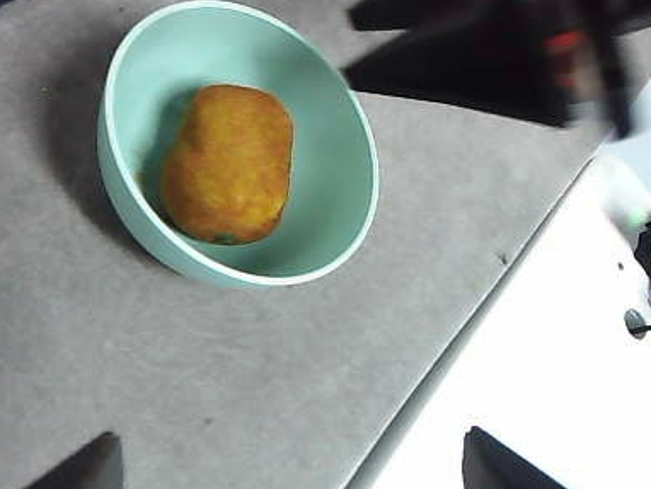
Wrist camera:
[request] Can you tell how far the bowl is from the camera? (in centimetres)
[reply] From the lens, the bowl is about 33.1cm away.
[request] Can you tell how far the brownish-orange fruit is from the camera? (in centimetres)
[reply] From the lens, the brownish-orange fruit is about 30.7cm away.
[request] How broad is the brownish-orange fruit? (in centimetres)
[reply] Side to side, the width of the brownish-orange fruit is about 5.1cm.
[request] Kindly provide the distance between the bowl located at (147, 94) and the brownish-orange fruit located at (229, 162). (in centimetres)
[reply] A string stretched from the bowl to the brownish-orange fruit would measure 5.5cm.
